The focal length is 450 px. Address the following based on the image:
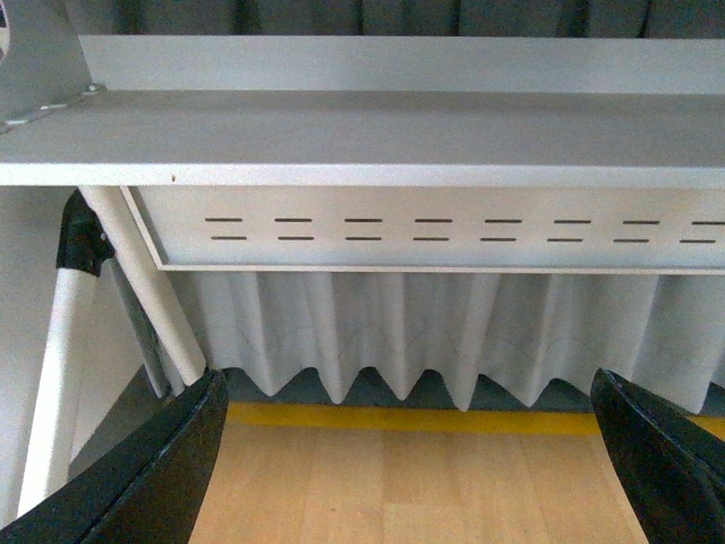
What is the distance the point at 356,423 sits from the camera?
2.727 ft

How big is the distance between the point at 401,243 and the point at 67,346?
1.262 ft

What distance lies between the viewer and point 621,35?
1.750ft

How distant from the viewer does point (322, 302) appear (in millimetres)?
697

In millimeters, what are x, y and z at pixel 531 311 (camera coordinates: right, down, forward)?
(273, 52, 726)

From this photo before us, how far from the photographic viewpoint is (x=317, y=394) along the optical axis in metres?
0.87

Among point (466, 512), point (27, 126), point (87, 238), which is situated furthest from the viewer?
point (466, 512)

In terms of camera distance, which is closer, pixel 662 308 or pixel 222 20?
pixel 222 20

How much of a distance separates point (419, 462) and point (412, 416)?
0.10 metres

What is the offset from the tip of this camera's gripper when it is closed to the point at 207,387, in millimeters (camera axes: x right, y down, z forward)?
(-40, 0, -11)

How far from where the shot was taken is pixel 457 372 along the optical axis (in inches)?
29.89

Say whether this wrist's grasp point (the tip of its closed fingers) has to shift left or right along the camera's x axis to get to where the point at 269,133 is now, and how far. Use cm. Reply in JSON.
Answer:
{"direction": "left", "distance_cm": 9.3}

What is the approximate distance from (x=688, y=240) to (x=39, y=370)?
81.1 centimetres

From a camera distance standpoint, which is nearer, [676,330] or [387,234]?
[387,234]

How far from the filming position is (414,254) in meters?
0.56

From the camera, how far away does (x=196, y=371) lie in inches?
25.83

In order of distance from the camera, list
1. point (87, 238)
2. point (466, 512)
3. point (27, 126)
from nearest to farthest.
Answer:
1. point (27, 126)
2. point (87, 238)
3. point (466, 512)

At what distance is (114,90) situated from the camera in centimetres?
51.0

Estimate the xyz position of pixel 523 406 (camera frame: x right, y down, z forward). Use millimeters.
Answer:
(314, 247, 873)

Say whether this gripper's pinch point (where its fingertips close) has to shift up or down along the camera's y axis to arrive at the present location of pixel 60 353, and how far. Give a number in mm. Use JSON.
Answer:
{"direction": "down", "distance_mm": 58}

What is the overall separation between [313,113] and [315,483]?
558 mm

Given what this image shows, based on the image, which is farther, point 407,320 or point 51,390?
point 407,320

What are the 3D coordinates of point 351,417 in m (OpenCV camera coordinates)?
(-0.019, 0.259, 0.842)

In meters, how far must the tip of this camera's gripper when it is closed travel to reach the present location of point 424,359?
0.71

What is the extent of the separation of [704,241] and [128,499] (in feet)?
2.15

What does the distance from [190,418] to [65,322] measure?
499 millimetres

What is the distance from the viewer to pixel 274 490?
0.71 m
